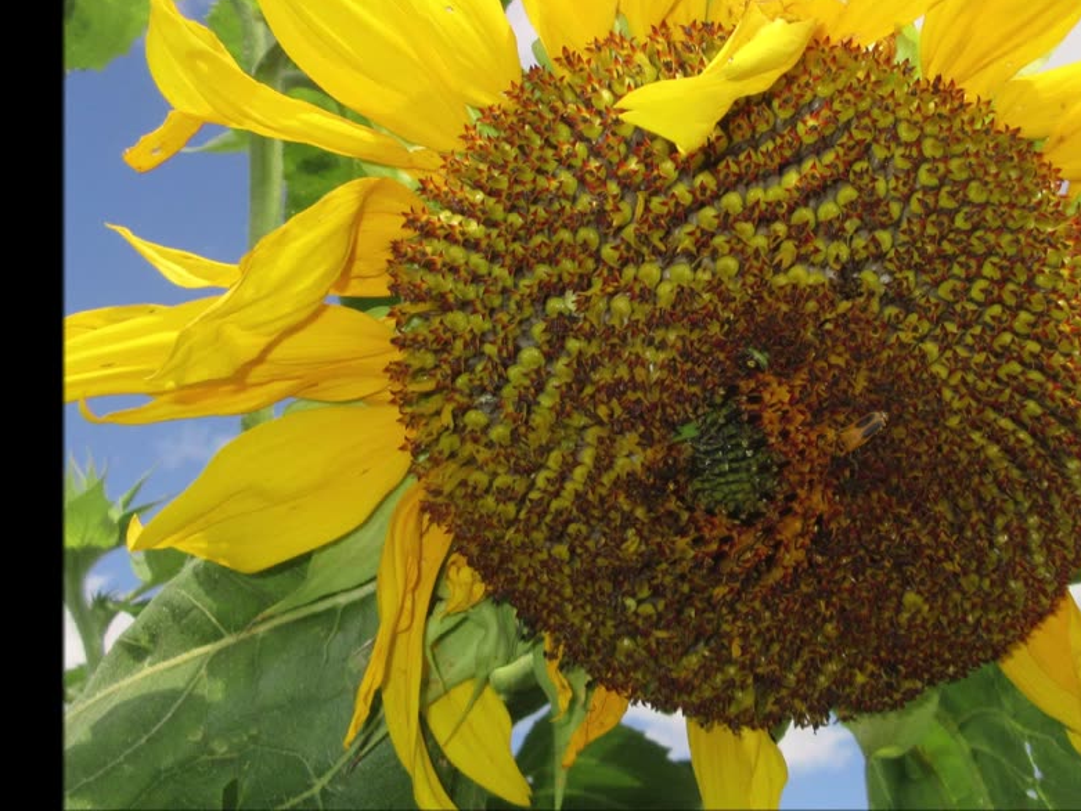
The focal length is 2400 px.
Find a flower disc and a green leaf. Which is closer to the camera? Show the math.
Flower disc: at (766, 382), depth ≈ 49.9 cm
Green leaf: at (230, 703), depth ≈ 59.1 cm
Depths: 49.9 < 59.1
Answer: flower disc
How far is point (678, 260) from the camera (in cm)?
49.4
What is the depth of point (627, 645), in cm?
52.4
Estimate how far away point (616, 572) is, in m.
0.512
